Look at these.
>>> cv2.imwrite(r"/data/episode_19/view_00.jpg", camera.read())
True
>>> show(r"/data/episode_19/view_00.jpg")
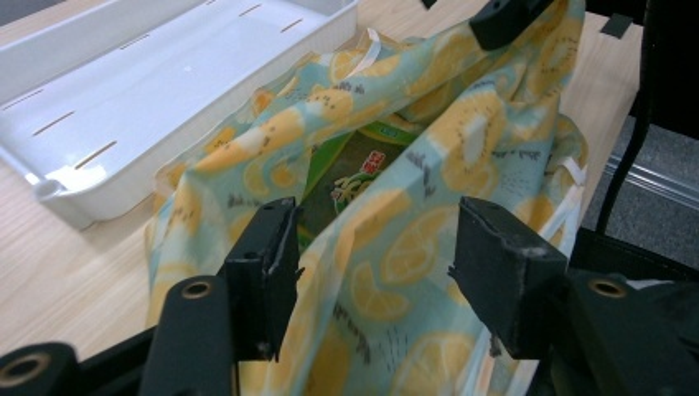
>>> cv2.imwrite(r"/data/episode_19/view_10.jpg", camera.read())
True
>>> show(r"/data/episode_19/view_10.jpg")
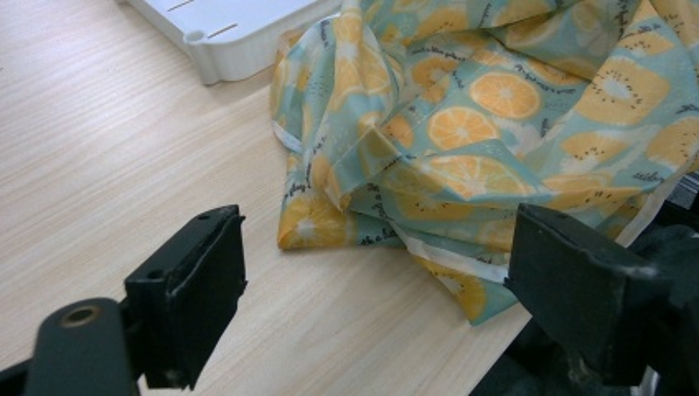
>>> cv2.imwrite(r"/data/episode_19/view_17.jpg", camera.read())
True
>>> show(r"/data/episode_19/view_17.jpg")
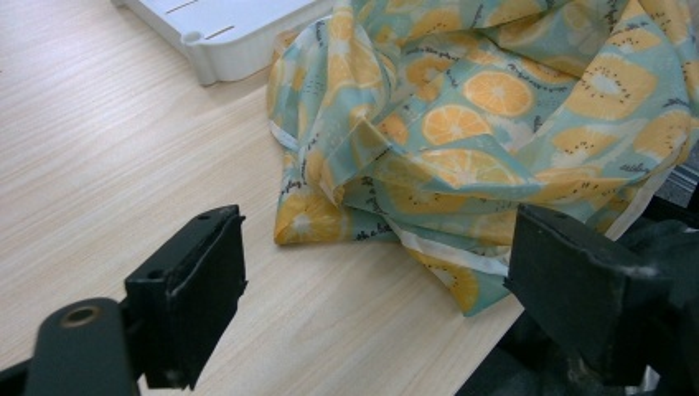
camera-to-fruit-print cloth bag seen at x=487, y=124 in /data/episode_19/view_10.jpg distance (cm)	24.6
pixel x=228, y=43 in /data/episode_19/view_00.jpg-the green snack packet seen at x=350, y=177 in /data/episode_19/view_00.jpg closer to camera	green snack packet seen at x=350, y=177 in /data/episode_19/view_00.jpg
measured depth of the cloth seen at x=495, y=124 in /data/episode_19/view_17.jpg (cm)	24.9
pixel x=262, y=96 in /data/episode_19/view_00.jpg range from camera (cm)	28.0
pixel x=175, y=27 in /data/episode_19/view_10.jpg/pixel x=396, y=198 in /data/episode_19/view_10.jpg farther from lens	pixel x=175, y=27 in /data/episode_19/view_10.jpg
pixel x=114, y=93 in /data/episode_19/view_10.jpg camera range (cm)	26.9
